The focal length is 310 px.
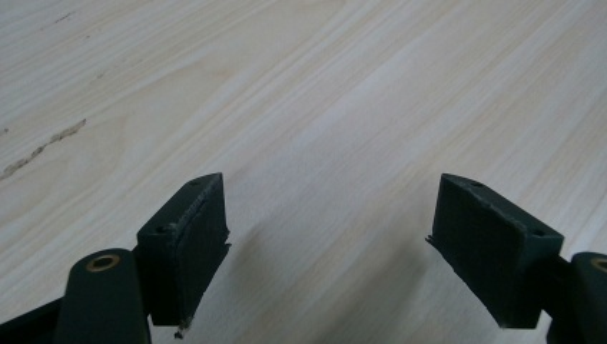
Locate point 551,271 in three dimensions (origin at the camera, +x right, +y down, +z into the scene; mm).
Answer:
(52, 21, 64)

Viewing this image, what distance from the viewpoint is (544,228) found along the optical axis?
0.214 feet

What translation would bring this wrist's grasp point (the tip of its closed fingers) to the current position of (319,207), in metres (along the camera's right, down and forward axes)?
(-0.003, 0.006, 0.009)

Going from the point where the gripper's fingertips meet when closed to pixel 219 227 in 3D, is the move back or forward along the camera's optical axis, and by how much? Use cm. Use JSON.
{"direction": "back", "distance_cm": 2.2}

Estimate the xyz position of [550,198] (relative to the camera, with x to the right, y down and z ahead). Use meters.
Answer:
(0.096, 0.010, 0.119)

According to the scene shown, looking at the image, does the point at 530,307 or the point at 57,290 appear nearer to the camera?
the point at 530,307

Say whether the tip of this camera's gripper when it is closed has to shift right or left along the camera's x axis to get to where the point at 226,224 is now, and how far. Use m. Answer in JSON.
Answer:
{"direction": "left", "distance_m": 0.039}

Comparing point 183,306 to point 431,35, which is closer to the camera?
point 183,306

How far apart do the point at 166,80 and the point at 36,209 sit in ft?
0.26

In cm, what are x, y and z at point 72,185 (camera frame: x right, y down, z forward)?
(-9.9, 0.6, 13.2)

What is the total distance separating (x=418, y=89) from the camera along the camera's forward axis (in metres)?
0.14

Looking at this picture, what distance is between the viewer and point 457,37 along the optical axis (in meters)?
0.16

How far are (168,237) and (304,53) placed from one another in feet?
0.40

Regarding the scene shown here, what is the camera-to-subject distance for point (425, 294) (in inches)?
4.22

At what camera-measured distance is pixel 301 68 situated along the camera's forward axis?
6.07 inches

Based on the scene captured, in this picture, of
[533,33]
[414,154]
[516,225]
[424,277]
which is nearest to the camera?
[516,225]

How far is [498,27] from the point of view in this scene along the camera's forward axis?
0.525 ft

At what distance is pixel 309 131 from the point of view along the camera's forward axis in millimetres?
138

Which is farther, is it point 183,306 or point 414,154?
point 414,154

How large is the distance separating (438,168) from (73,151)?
0.525 ft

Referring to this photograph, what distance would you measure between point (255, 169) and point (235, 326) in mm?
59

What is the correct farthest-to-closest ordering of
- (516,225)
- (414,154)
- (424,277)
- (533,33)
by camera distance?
(533,33) > (414,154) > (424,277) > (516,225)

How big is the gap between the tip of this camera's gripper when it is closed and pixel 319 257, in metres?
0.02

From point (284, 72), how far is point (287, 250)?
0.285 feet

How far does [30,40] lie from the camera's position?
0.568 feet

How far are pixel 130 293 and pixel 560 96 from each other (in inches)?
7.03

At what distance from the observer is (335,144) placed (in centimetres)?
13.4
